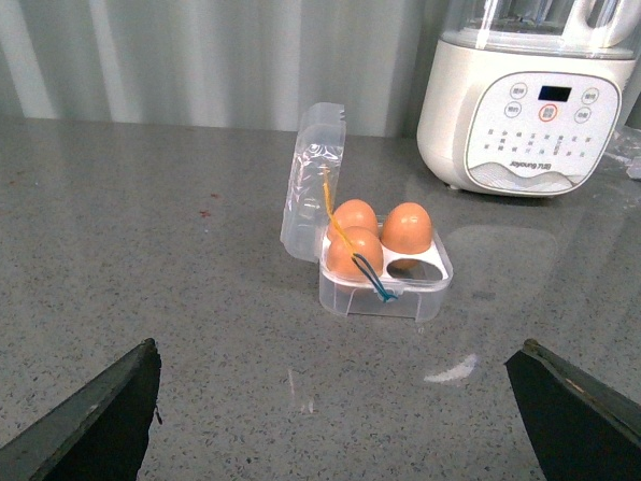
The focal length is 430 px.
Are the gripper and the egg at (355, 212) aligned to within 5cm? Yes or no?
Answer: No.
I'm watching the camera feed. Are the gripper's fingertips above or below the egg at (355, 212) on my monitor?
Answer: Below.
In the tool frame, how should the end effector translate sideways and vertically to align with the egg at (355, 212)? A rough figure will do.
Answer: 4cm to the right, 7cm down.
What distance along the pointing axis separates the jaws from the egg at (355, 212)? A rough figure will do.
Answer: 24cm.
